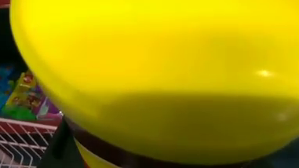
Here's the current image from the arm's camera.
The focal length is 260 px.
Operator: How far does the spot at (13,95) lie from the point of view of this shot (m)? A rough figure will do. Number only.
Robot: 0.74
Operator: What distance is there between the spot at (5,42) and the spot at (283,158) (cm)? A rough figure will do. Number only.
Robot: 118
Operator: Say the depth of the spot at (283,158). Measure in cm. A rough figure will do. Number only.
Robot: 110
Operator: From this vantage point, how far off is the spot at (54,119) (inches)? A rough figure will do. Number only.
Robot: 27
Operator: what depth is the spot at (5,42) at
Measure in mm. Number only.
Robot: 840
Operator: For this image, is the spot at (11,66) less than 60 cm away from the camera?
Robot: Nope.
